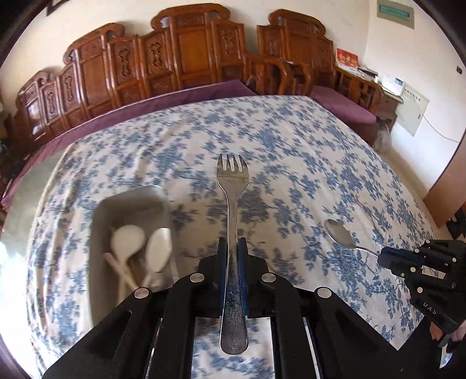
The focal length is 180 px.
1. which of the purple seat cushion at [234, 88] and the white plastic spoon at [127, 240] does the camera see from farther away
The purple seat cushion.
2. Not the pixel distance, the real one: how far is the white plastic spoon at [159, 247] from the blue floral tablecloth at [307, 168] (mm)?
303 mm.
